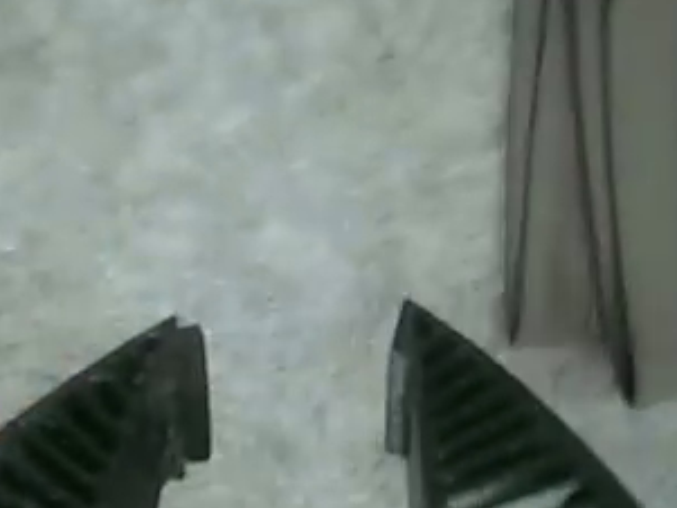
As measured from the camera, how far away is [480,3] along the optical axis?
0.159 m

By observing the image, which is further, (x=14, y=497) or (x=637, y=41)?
(x=637, y=41)

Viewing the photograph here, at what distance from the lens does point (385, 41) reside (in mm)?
162

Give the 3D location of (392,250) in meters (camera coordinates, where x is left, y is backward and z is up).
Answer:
(-0.009, -0.182, 0.001)

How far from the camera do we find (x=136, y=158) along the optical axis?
171 mm

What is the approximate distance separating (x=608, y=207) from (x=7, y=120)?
0.336ft

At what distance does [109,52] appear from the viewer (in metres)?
0.162

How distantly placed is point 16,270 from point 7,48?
0.140 ft

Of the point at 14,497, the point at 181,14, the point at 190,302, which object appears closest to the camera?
the point at 14,497

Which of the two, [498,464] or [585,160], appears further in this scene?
[585,160]

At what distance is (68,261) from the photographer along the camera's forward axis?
0.182 m

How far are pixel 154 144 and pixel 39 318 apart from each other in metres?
0.043

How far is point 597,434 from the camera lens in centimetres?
20.3

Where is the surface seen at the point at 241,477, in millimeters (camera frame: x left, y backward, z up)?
(20, -209, -46)

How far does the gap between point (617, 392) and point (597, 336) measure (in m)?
0.014

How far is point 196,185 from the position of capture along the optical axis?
17.4 centimetres

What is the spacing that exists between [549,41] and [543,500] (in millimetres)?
86

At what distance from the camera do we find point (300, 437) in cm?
20.4

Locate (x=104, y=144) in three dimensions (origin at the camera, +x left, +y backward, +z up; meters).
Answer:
(0.040, -0.170, 0.018)

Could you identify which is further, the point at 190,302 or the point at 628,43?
the point at 190,302

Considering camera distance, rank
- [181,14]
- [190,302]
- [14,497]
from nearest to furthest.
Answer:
[14,497], [181,14], [190,302]

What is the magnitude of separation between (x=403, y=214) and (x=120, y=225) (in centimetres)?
5.0

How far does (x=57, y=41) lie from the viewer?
0.160 m
